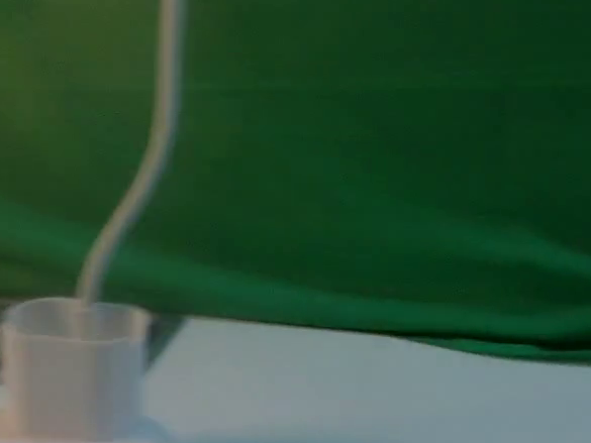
Q1. How far away does pixel (67,97) sit from the point where this was shot? Measure in centimeters.
A1. 67.5 centimeters

Q2. Please report the distance between the lens and pixel (330,285). Measure in centimeters.
A2. 68.3 centimeters

Q3. Could you estimate how far pixel (303,342) is from the camera? Measure in centimeters.
A3. 66.4 centimeters

Q4. Estimate depth: pixel (467,326). Measure in centimeters.
A4. 66.3 centimeters

Q5. Tell me the distance from the viewpoint to pixel (19,33). Measure in centimeters.
A5. 66.7 centimeters

